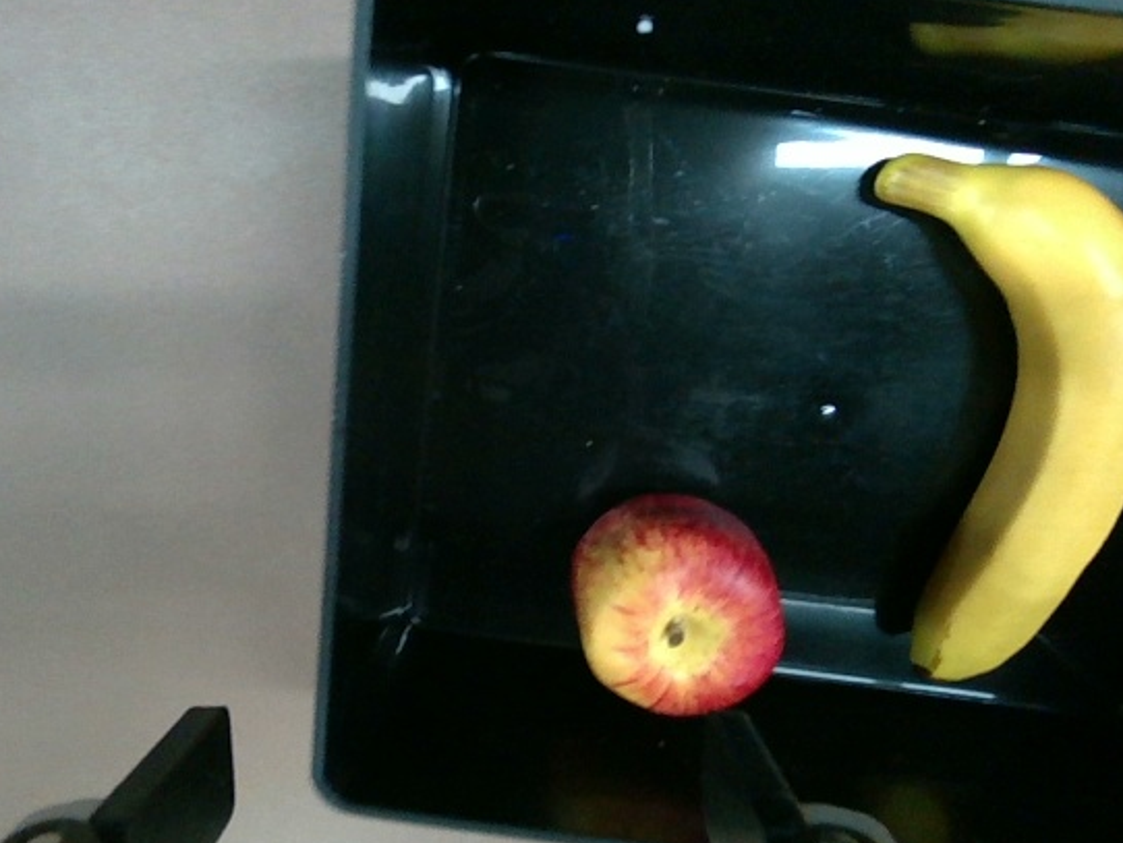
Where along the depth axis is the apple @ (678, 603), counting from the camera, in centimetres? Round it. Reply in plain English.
The range from the camera to the apple @ (678, 603) is 26 centimetres.
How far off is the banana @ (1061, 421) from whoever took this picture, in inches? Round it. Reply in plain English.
The banana @ (1061, 421) has a depth from the camera of 10 inches.
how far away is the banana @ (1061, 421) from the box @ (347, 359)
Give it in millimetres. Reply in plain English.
A straight line from the box @ (347, 359) to the banana @ (1061, 421) would be 229 millimetres long.
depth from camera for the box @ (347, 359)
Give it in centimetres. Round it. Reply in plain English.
From the viewpoint of this photo, the box @ (347, 359) is 20 centimetres away.
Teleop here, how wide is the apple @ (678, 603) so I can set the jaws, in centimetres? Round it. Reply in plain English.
From the image, the width of the apple @ (678, 603) is estimated at 7 centimetres.
